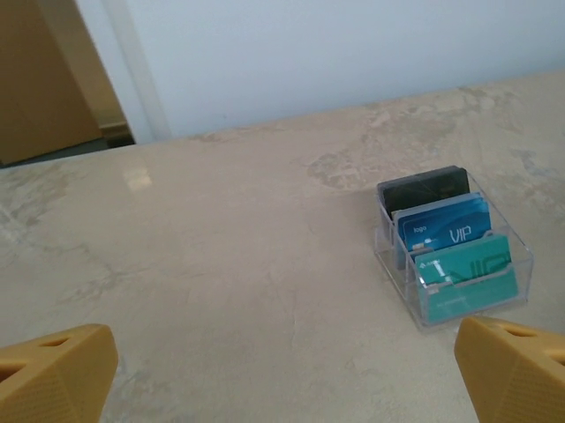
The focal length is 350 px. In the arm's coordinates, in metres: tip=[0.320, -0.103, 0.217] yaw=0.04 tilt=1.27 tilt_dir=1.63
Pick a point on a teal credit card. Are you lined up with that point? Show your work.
Teal credit card: pixel (460, 263)
Going straight down, the gripper lands: below the picture
Gap right in the picture ≈ 0.146 m
Gap up in the picture ≈ 0.138 m
Picture right, in the arm's axes = (cos(yaw), sin(yaw)) = (cos(0.04), sin(0.04)) = (0.999, 0.040)
Picture up, in the arm's axes = (-sin(yaw), cos(yaw)) = (-0.040, 0.999)
Move = gap right × picture right + gap up × picture up = 0.146 × (0.999, 0.040) + 0.138 × (-0.040, 0.999) = (0.140, 0.144) m
Target = tip + move = (0.320, -0.103) + (0.140, 0.144) = (0.460, 0.041) m
Length of the move = √(0.140² + 0.144²) = 0.201 m
Lined up (within 0.02 m)? 0.201 ≥ 0.02, so no
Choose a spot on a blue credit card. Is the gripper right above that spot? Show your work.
Blue credit card: pixel (444, 224)
Going straight down, the gripper lands: below the picture
Gap right in the picture ≈ 0.139 m
Gap up in the picture ≈ 0.172 m
Picture right, in the arm's axes = (cos(yaw), sin(yaw)) = (cos(0.04), sin(0.04)) = (0.999, 0.040)
Picture up, in the arm's axes = (-sin(yaw), cos(yaw)) = (-0.040, 0.999)
Move = gap right × picture right + gap up × picture up = 0.139 × (0.999, 0.040) + 0.172 × (-0.040, 0.999) = (0.132, 0.177) m
Target = tip + move = (0.320, -0.103) + (0.132, 0.177) = (0.452, 0.074) m
Length of the move = √(0.132² + 0.177²) = 0.221 m
Lined up (within 0.02 m)? 0.221 ≥ 0.02, so no
